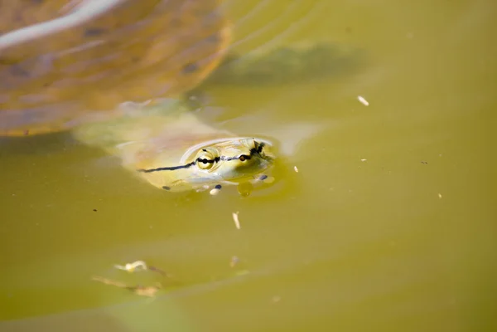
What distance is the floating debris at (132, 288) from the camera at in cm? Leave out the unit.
22.6
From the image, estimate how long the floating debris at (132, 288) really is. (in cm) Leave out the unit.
2.3
